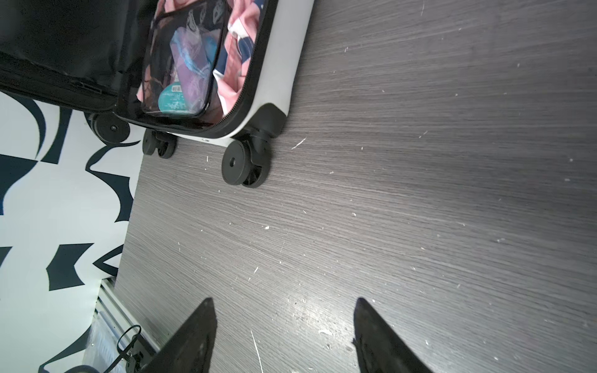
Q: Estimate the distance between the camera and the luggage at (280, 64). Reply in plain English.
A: Roughly 24.7 centimeters.
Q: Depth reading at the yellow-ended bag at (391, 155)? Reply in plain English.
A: I don't see the yellow-ended bag anywhere in the frame.
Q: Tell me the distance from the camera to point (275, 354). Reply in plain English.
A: 26.2 centimeters.
